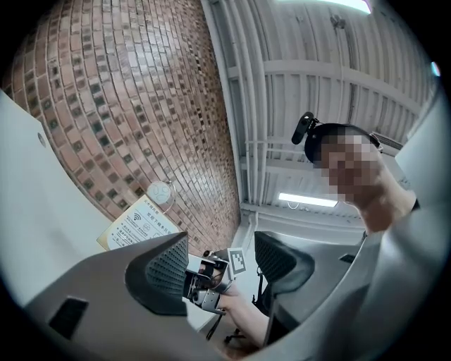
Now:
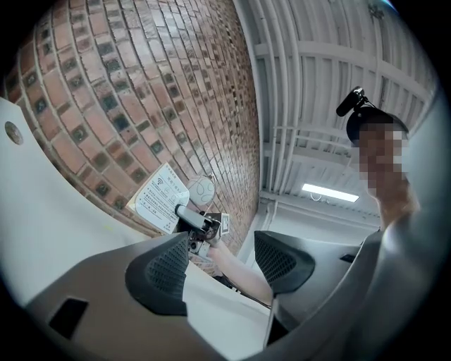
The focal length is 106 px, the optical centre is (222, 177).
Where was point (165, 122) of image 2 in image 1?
[134, 141]
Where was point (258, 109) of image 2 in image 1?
[230, 127]
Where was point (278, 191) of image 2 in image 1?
[258, 202]
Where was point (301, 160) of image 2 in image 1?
[277, 171]
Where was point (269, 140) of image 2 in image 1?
[245, 154]
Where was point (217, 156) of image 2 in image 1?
[181, 167]
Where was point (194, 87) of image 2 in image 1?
[159, 113]
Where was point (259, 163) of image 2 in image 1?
[235, 176]
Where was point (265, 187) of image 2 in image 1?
[246, 200]
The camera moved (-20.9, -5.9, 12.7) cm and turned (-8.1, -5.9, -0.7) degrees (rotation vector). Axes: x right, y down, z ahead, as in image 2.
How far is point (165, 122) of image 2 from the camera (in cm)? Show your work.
In image 1: (134, 141)
Lens distortion: too large to triangulate
Depth by eye ~ 36.5 cm
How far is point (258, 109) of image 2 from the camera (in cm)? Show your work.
In image 1: (230, 127)
Lens distortion: too large to triangulate
Depth by eye ~ 123.5 cm
